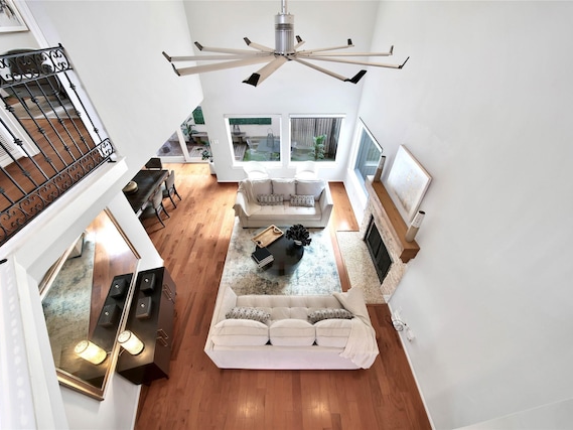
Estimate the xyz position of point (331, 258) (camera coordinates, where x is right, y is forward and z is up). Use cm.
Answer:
(87, 467, -84)

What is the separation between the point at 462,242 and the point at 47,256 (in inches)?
139

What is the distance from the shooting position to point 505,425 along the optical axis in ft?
4.68

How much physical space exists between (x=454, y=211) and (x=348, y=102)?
397cm

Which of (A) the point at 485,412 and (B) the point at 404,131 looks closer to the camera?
(A) the point at 485,412

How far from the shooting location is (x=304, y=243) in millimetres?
4306

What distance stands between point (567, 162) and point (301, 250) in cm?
332

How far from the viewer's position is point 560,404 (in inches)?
49.6

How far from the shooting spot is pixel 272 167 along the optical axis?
254 inches

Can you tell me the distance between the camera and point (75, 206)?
6.39ft

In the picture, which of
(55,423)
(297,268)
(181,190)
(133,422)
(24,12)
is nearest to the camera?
(55,423)

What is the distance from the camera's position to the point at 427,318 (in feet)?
9.43

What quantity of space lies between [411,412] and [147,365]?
10.1 ft

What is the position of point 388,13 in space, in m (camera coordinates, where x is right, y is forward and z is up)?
(1.67, 3.97, 3.31)

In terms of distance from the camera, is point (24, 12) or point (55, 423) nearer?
point (55, 423)

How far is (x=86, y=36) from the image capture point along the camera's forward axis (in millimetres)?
2177

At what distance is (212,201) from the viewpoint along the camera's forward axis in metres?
6.13

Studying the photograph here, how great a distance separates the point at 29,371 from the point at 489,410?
3.14 m

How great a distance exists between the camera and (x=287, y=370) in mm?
3183

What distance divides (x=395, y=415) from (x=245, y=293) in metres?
2.54

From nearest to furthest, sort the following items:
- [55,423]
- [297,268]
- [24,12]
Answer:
[55,423] → [24,12] → [297,268]

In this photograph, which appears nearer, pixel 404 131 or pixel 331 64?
pixel 404 131

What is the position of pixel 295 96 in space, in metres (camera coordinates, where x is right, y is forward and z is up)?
(0.20, 5.37, 2.66)
